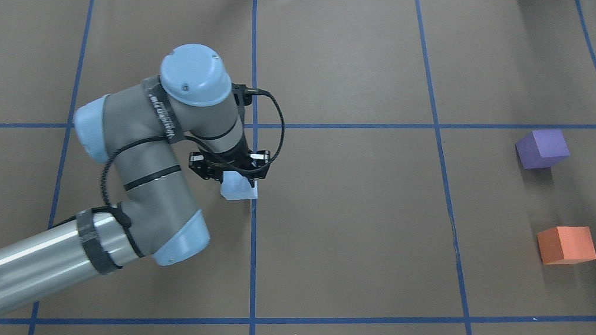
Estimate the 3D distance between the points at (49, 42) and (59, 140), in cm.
26.0
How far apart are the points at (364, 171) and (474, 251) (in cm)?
26.2
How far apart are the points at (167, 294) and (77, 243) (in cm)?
32.8
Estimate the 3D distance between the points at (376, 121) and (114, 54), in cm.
62.0
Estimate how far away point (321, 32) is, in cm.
98.9
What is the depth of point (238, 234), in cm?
81.6
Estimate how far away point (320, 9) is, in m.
1.020
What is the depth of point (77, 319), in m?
0.756
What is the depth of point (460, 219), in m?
0.829
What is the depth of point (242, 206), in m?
0.832
